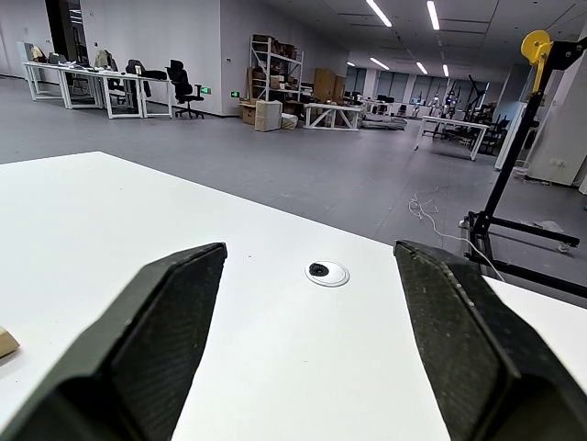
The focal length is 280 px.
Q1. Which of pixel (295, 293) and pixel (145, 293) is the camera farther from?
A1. Pixel (295, 293)

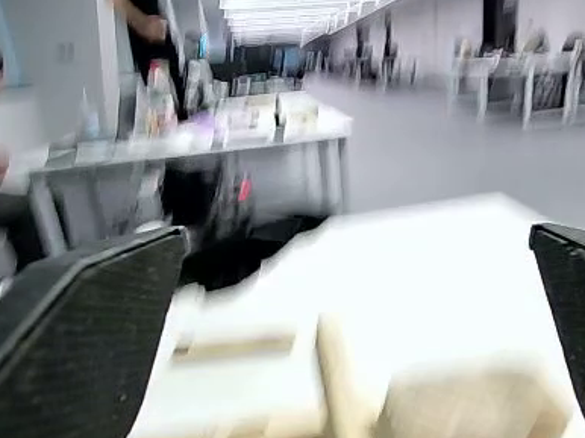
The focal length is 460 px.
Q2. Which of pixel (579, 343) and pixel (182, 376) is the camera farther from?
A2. Pixel (182, 376)

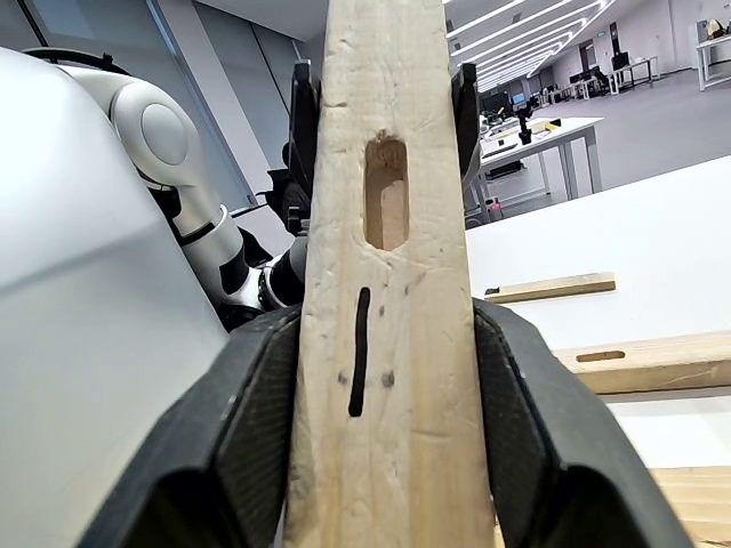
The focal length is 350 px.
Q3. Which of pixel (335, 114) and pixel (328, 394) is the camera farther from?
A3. Pixel (335, 114)

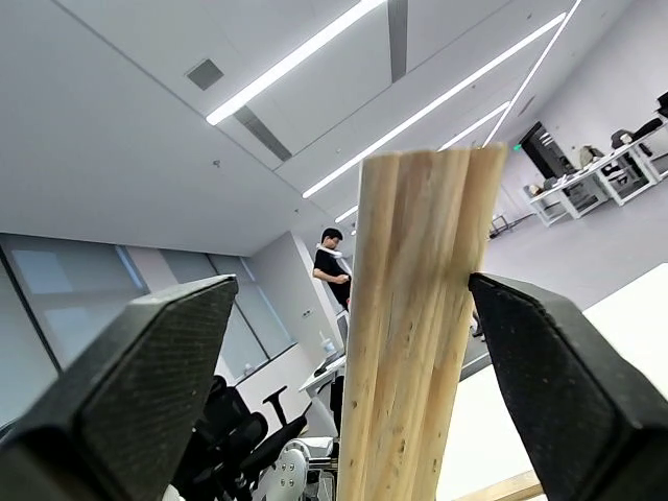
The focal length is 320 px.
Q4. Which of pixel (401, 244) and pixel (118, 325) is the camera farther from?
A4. Pixel (401, 244)

